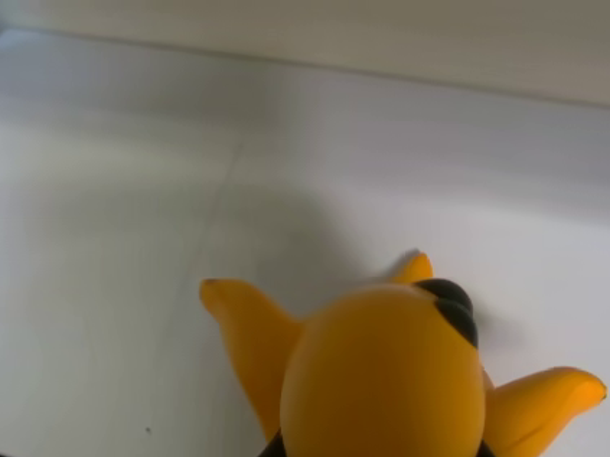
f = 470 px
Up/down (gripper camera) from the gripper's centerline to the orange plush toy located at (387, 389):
up
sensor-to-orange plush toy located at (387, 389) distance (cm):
7.0
